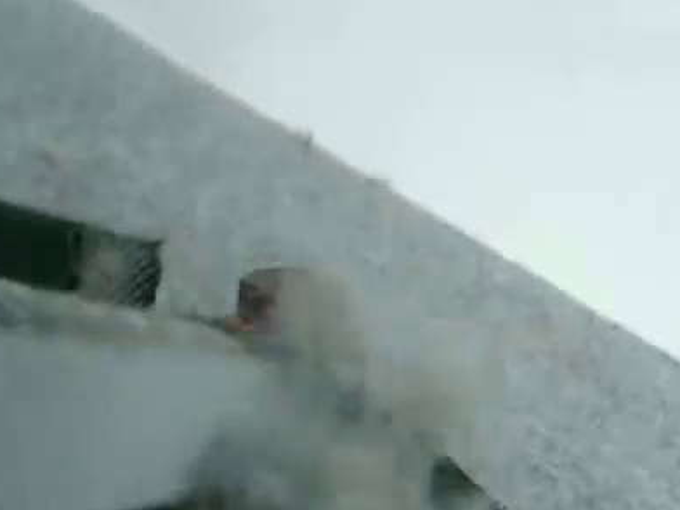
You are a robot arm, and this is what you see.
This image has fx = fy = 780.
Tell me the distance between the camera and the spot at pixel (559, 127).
43.2 cm
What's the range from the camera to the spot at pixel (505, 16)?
42.5 cm
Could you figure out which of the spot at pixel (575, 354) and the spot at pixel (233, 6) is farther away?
the spot at pixel (233, 6)
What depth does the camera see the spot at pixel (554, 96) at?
42.7 cm
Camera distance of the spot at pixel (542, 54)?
42.3 cm
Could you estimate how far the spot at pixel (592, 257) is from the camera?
44.8 cm
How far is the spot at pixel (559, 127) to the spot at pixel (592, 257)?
7.7 cm
